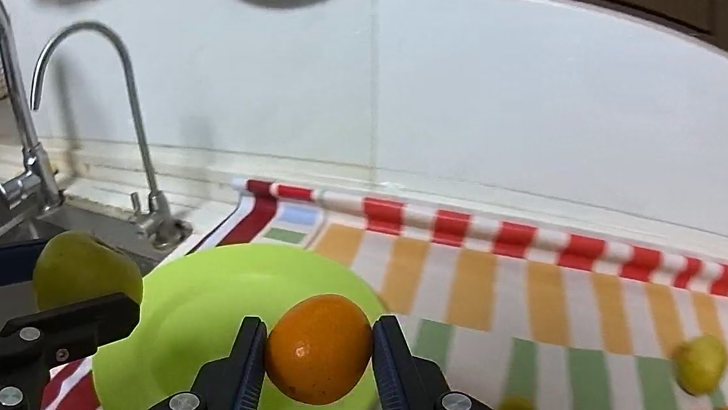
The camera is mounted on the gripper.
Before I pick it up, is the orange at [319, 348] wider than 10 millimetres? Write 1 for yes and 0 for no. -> 1
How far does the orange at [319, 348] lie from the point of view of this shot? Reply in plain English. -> From the lens, the orange at [319, 348] is about 106 millimetres away.
